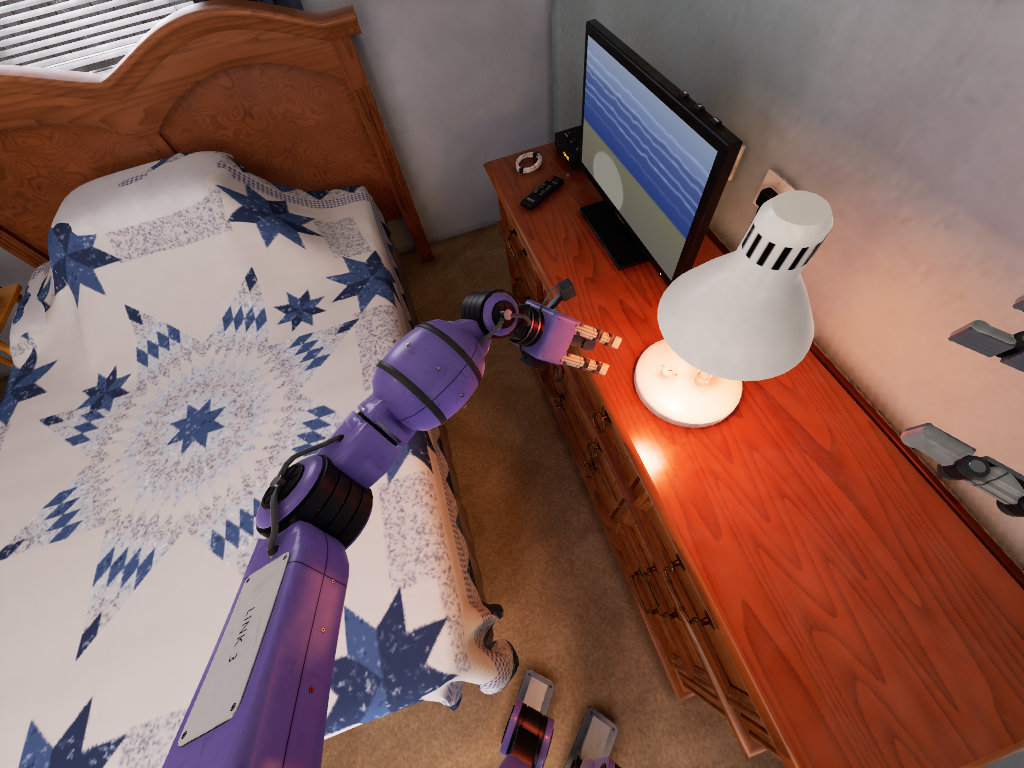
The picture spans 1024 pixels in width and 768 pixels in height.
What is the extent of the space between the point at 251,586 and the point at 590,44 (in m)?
1.185

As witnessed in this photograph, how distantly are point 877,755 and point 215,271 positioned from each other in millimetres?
1948

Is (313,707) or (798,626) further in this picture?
(798,626)

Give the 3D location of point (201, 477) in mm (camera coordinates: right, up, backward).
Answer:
(-867, -261, -1054)

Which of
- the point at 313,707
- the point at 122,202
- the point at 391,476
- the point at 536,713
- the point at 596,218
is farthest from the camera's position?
the point at 122,202

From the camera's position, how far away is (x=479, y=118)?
179.1 centimetres

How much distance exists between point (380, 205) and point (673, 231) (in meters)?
1.550

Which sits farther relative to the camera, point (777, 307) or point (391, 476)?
point (391, 476)

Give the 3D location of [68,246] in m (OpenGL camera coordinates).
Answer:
(-1.474, 0.457, -1.254)

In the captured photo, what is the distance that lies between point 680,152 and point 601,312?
0.353 m

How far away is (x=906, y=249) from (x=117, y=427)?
1.988 metres

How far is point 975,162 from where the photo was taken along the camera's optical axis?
518mm

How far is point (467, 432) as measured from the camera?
65.03 inches

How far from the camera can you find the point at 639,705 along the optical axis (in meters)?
1.153

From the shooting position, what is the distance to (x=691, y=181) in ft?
2.295

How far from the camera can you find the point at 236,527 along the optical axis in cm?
97.4

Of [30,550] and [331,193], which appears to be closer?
[30,550]

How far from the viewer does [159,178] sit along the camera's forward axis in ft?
4.226

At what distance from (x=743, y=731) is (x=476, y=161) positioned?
2279 millimetres

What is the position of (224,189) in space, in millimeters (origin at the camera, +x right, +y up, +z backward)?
(-995, 673, -1306)

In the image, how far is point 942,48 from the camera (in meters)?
0.513

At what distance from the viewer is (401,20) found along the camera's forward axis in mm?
1430

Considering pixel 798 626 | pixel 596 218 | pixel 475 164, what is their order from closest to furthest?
1. pixel 798 626
2. pixel 596 218
3. pixel 475 164
